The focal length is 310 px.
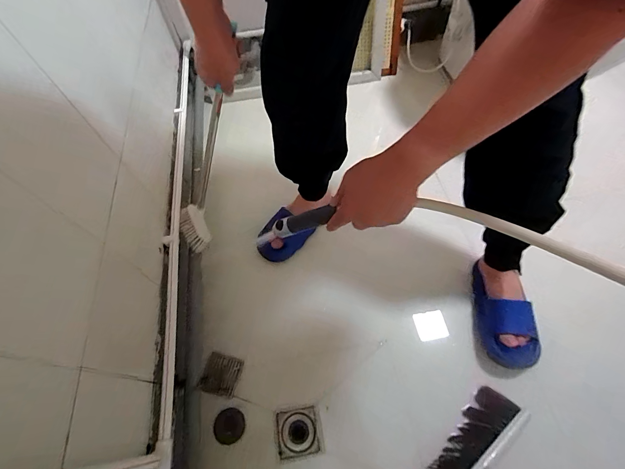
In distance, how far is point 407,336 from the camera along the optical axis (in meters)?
0.933

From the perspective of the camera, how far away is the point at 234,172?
38.07 inches

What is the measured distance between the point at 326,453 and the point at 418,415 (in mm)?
243

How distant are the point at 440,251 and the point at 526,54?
0.747 m

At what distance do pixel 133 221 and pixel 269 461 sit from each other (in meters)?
0.601

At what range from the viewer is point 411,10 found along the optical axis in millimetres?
1338

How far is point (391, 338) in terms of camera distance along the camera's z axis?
0.948 metres

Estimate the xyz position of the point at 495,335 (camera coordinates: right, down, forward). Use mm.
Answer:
(439, 244, 751)

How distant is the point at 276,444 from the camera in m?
0.706

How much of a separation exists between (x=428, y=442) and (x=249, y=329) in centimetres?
50.8

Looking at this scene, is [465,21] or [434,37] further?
[434,37]

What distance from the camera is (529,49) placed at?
0.283 meters

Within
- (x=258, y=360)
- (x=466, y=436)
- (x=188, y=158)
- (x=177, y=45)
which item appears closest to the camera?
(x=466, y=436)

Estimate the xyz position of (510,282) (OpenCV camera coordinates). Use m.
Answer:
(0.495, 0.119, 0.780)

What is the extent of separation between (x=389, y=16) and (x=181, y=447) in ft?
4.980

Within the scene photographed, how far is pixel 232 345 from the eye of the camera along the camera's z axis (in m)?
0.822

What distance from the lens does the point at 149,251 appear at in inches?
27.58

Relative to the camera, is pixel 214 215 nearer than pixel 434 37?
Yes

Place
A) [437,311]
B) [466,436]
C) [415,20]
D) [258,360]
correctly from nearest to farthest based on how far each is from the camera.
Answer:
[466,436] < [258,360] < [437,311] < [415,20]

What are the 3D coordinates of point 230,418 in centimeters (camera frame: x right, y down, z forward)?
(-19.5, 43.4, 73.3)

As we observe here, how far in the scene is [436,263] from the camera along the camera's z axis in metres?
0.971

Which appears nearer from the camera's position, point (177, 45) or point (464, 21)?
point (464, 21)

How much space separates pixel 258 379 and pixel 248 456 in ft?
0.515
